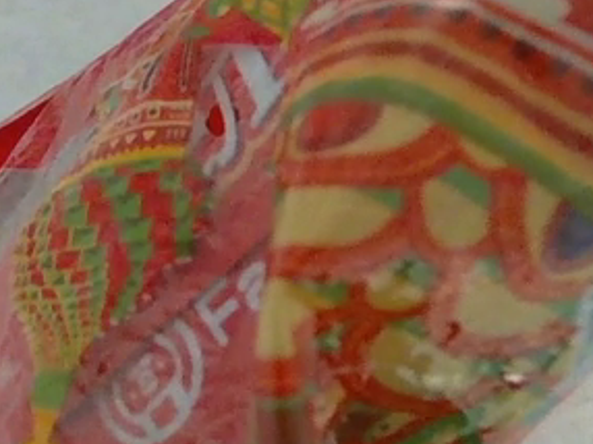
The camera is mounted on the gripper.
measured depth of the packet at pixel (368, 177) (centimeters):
6.1
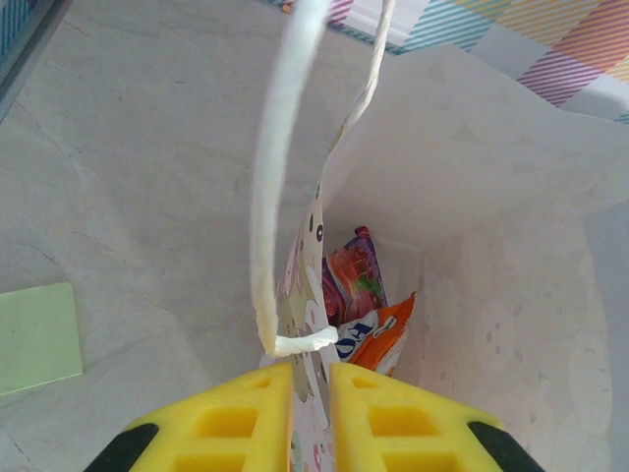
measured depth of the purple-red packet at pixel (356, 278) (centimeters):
33.5
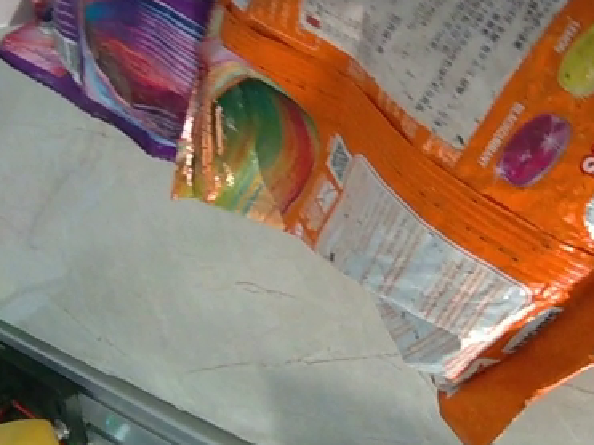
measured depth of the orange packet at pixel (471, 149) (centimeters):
14.2
